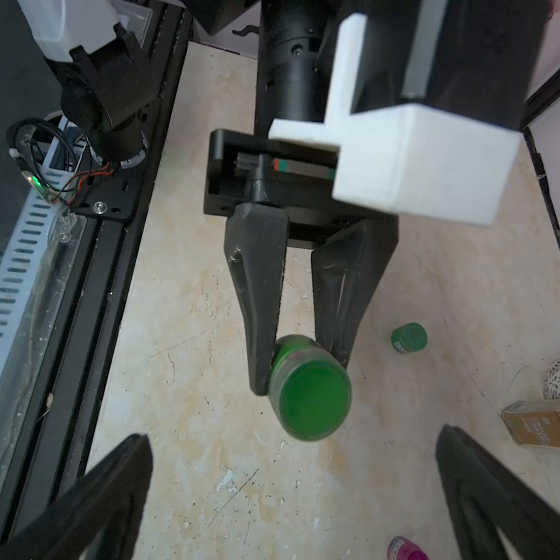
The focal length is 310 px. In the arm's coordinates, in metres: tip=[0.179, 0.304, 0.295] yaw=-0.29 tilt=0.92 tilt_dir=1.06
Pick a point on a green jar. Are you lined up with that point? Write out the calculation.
Green jar: pixel (311, 393)
Going straight down, the gripper lands at: (222, 430)
Offset right in the picture: about 0.014 m
Offset up in the picture: about 0.018 m
Picture right, in the arm's axes = (cos(yaw), sin(yaw)) = (cos(-0.29), sin(-0.29)) = (0.958, -0.286)
Picture up, in the arm's axes = (-sin(yaw), cos(yaw)) = (0.286, 0.958)
Move = offset right * picture right + offset up * picture up = 0.014 * (0.958, -0.286) + 0.018 * (0.286, 0.958) = (0.019, 0.013) m
Goal = tip + move = (0.179, 0.304) + (0.019, 0.013) = (0.198, 0.317) m
Length of the move = sqrt(0.019^2 + 0.013^2) = 0.023 m
Lined up (within 0.02 m)? 0.023 >= 0.02, so no
